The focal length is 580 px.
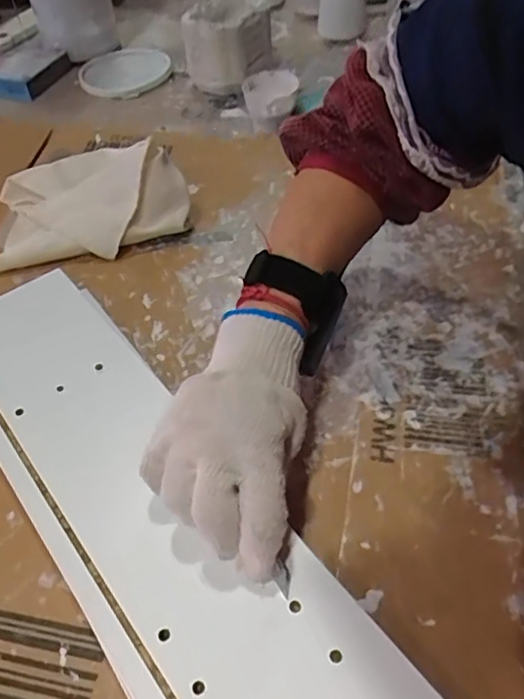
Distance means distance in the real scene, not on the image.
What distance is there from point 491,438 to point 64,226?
15.71 inches

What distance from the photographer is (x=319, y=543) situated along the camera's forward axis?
360mm

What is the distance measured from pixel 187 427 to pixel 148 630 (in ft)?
0.36

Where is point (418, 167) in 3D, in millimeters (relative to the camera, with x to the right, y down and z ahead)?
(92, -107, 353)

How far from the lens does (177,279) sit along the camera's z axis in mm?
521

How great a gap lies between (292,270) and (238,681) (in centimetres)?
23.4

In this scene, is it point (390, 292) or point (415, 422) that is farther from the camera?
point (390, 292)

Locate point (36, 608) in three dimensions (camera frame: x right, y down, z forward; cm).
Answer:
(-13.4, 15.4, 33.6)

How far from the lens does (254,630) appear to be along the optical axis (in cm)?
30.4

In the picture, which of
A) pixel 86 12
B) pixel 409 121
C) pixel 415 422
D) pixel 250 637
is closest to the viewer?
pixel 250 637

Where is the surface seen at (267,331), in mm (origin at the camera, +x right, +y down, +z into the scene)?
(3, -11, 352)

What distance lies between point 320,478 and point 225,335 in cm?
11.5

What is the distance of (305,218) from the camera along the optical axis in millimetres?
378

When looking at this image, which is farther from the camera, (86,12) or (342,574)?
(86,12)

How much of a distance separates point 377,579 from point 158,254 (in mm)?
345

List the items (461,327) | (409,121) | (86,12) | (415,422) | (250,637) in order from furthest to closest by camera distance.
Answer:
(86,12) > (461,327) > (415,422) > (409,121) > (250,637)

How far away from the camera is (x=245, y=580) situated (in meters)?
0.32

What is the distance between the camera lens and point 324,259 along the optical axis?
1.217 ft

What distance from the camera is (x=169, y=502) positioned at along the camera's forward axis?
12.26 inches

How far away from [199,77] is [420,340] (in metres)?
0.48

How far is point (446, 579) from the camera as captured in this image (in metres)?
0.34

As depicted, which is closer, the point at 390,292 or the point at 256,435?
the point at 256,435

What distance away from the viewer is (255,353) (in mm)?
343
